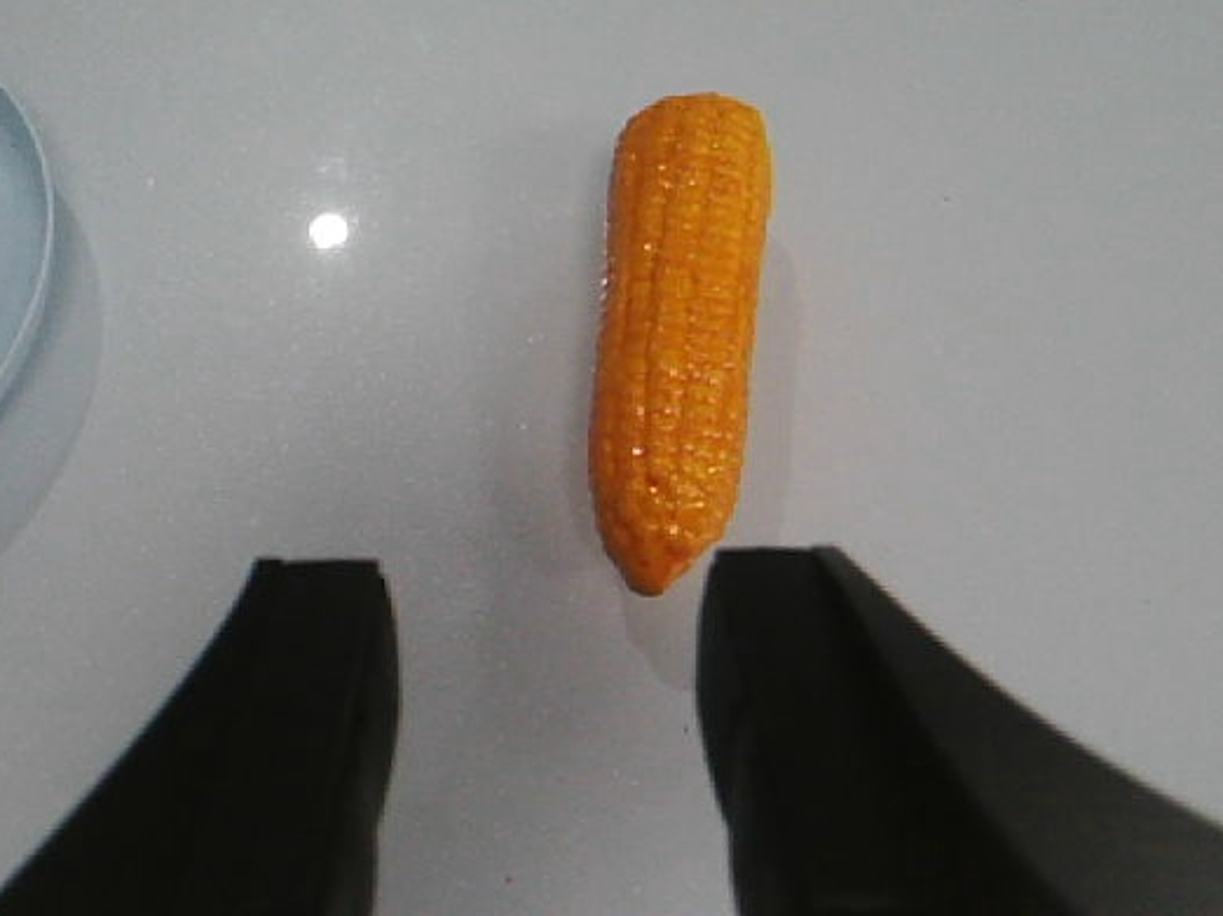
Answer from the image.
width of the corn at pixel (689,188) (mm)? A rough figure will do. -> 38 millimeters
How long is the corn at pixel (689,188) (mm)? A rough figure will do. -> 132 millimeters
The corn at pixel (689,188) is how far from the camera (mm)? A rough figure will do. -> 299 millimeters
